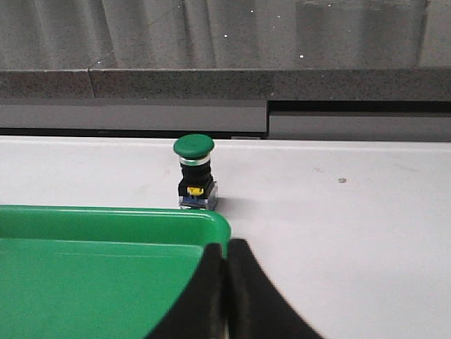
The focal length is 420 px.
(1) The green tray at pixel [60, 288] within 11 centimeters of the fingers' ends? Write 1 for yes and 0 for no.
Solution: 0
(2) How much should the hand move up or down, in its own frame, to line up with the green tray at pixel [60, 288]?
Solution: 14.7 centimeters down
